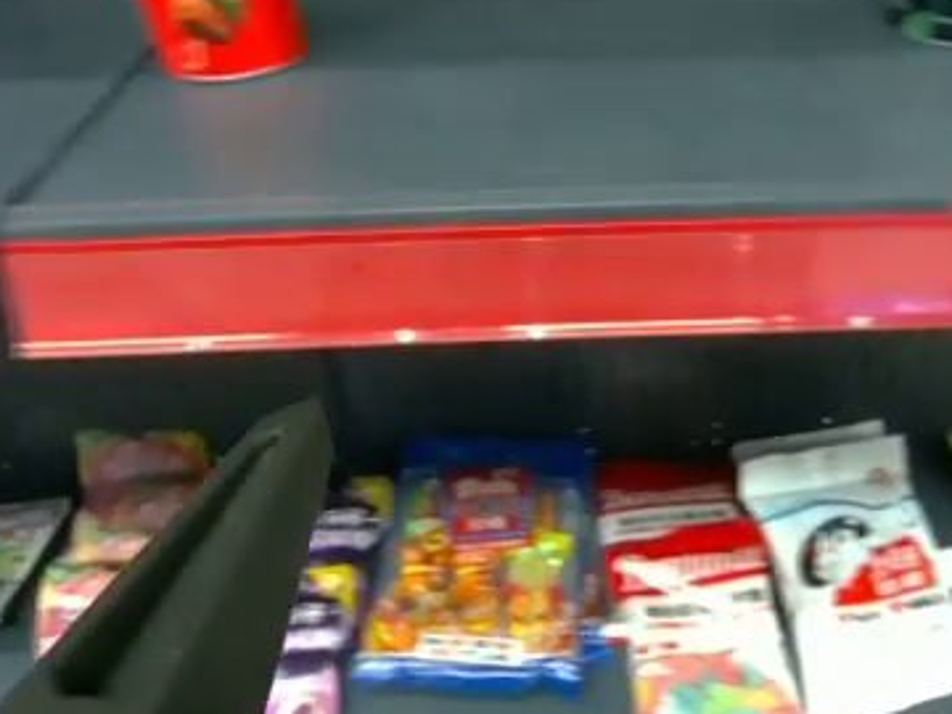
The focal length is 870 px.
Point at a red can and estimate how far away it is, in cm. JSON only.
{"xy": [226, 25], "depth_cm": 38.2}
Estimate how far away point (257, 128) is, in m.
0.353
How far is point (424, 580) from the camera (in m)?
0.646
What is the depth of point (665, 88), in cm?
37.6
